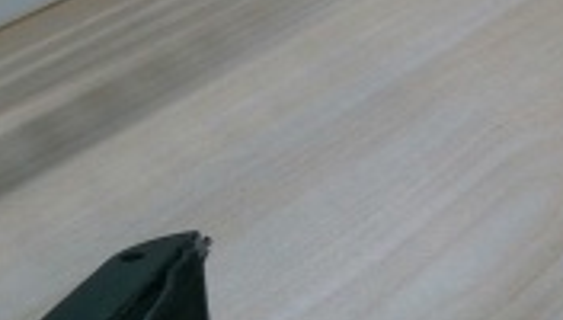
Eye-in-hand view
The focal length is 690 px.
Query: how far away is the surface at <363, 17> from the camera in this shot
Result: 0.188m
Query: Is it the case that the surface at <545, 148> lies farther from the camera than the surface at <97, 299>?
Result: Yes
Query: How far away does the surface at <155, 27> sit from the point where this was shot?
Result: 0.183m
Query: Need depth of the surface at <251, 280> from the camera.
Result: 0.139m
